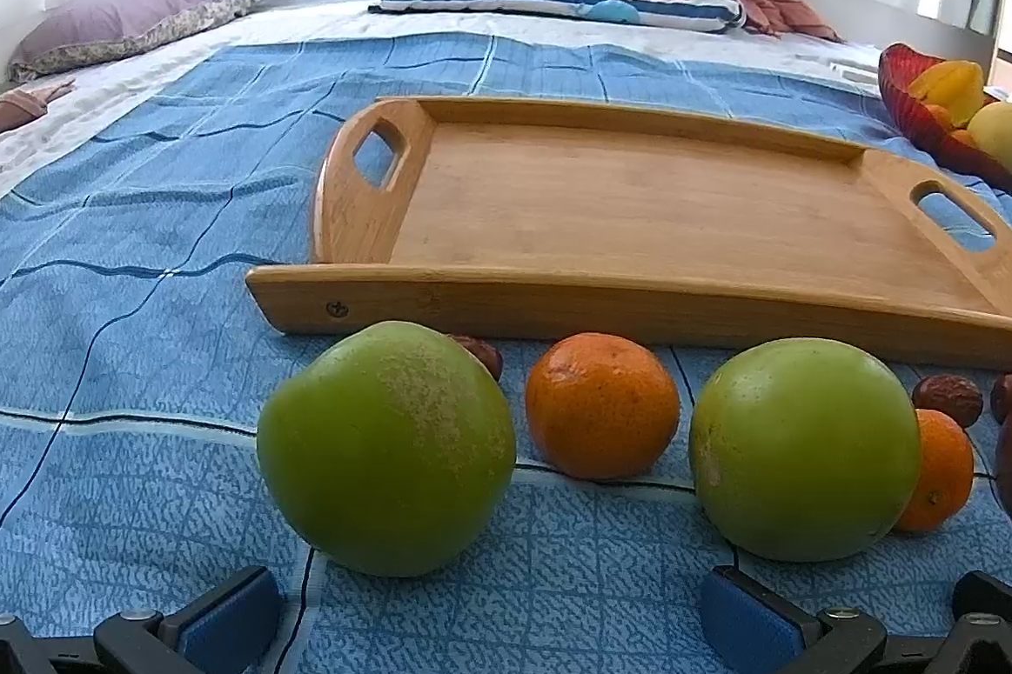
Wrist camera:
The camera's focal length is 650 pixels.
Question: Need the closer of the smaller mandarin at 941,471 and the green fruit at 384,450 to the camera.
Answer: the green fruit

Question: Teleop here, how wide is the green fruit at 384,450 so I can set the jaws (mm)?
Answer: 54 mm

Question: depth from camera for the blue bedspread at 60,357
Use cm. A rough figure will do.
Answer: 21 cm

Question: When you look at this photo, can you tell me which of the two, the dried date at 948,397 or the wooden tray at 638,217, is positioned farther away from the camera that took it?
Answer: the wooden tray

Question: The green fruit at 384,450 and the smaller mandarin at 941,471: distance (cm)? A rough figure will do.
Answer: 14 cm

